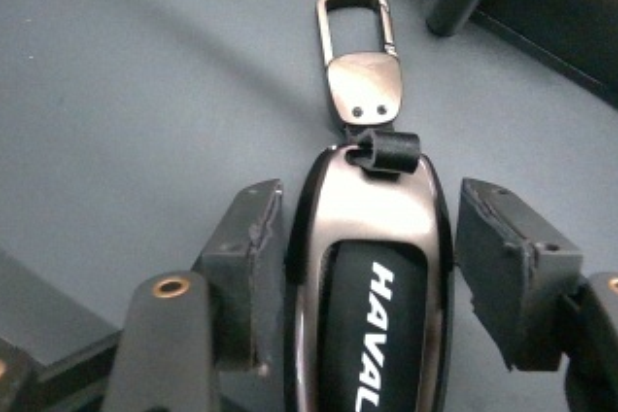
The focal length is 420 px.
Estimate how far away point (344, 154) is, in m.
0.094
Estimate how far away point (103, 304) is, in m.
0.114
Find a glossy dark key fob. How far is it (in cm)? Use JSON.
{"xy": [368, 251], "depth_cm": 8.7}
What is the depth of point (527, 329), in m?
0.070
